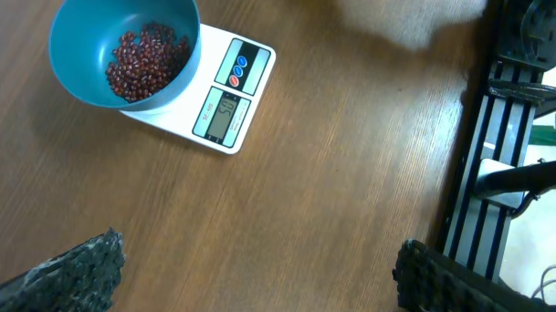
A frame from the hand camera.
(1) At which pixel can you see the bowl, and how far away, in cm?
Solution: (73, 28), 34.1 cm
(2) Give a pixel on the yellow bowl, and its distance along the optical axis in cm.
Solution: not in view
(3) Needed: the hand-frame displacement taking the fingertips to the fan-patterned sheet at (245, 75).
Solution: no fan-patterned sheet in view
